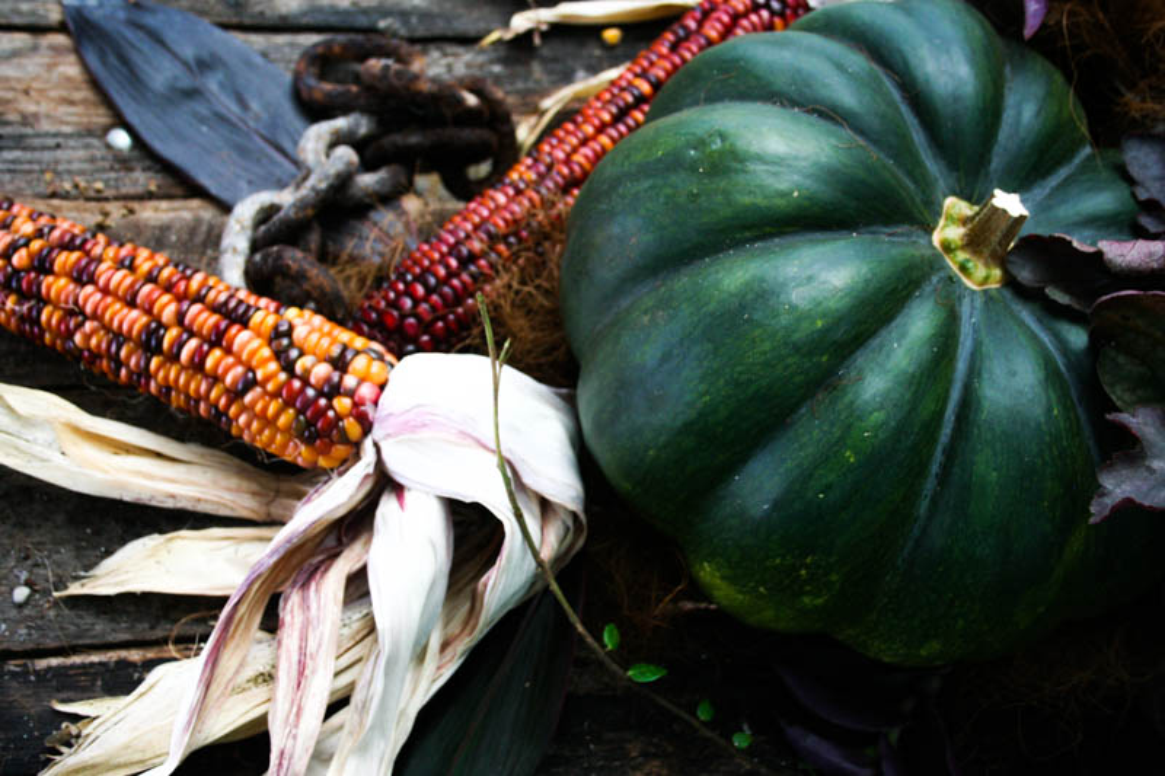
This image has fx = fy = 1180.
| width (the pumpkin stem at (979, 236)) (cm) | 2.6 |
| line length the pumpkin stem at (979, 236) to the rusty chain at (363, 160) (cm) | 23.9 |
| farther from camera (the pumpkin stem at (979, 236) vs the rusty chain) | rusty chain |
